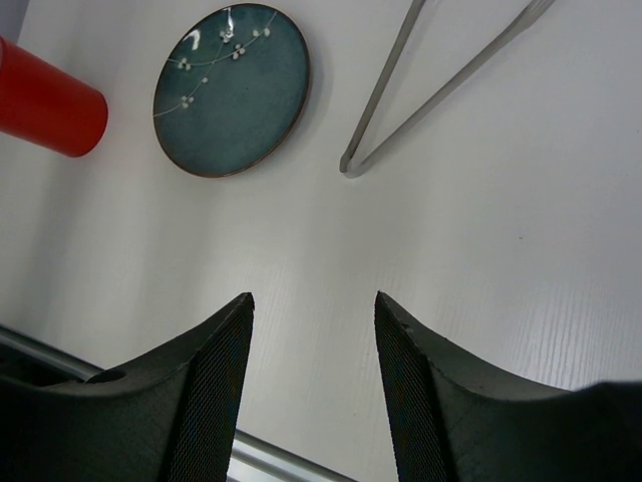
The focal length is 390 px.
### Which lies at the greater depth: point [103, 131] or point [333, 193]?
point [103, 131]

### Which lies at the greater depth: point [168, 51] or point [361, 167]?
point [168, 51]

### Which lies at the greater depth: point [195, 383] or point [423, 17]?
point [423, 17]

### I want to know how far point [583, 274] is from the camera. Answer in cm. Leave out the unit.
32.5

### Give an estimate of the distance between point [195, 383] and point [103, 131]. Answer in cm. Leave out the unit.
57.9

